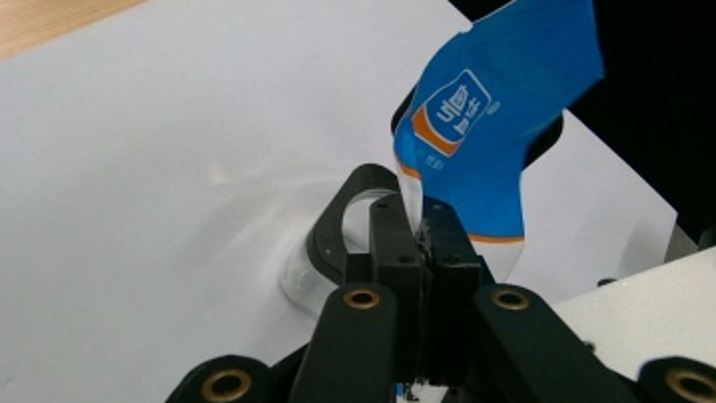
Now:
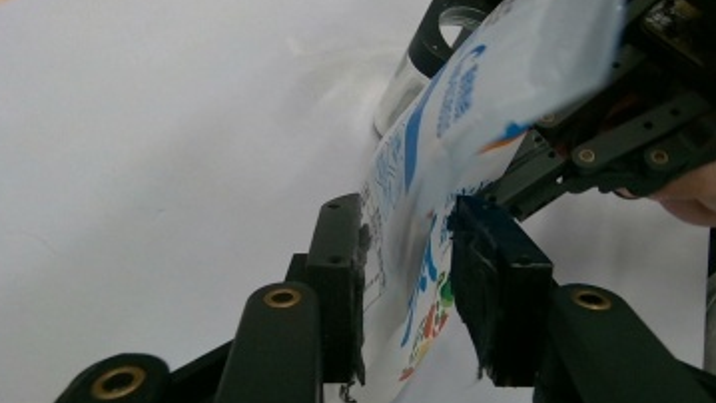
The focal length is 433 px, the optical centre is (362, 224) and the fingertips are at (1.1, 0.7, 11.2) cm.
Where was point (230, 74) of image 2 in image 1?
[134, 207]
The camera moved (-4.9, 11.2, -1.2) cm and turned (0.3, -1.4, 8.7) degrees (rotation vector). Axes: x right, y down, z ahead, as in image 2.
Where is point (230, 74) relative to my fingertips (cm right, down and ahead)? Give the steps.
Match in image 1: (134, 207)
Lens distortion: small
Without the rotation = (134, 207) rotated by (-0.3, 1.4, -8.7) degrees = (148, 243)
Parallax in y = 243 - 74 = 169 px
Pixels from centre = 243 - 224 = 19 px
Depth = (focal length * move down - pixels from centre * move ahead) / parallax = (433 * 11.2 - 19 * (-1.2)) / 169 = (4849.6 - (-22.8)) / 169 = 4872.4 / 169 = 28.8 cm
Right of the camera = (x - centre x) * depth / focal length = (230 - 362) * 28.8 / 433 = -8.8 cm
Down from the camera = (y - centre y) * depth / focal length = (74 - 224) * 28.8 / 433 = -10.0 cm
Offset = (right, down, depth) - fingertips = (-8.8, -10.0, 28.8) - (1.1, 0.7, 11.2) = (-9.9, -10.7, 17.6) cm
Between the fingers? no
